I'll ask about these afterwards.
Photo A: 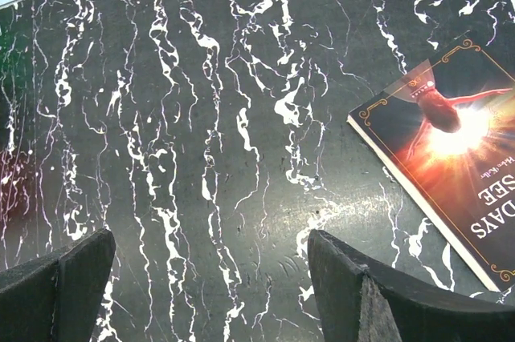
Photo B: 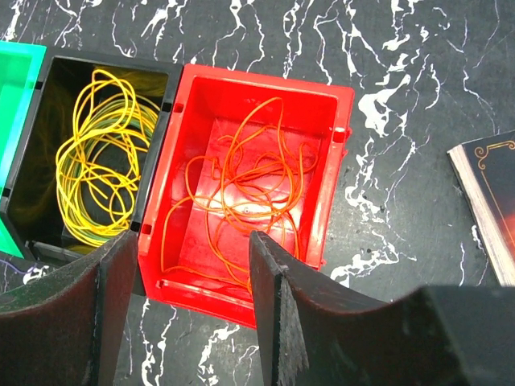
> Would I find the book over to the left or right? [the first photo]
right
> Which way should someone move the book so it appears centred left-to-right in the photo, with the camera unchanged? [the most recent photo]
left
